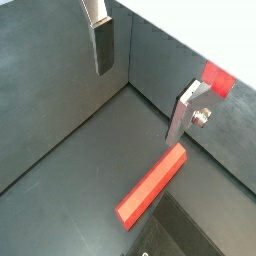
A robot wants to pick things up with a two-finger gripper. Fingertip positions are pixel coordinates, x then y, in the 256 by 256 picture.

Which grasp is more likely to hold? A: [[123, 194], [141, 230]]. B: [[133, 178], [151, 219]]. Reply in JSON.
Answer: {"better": "B", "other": "off_balance"}

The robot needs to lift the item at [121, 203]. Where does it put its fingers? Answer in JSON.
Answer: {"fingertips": [[146, 163], [174, 190]]}

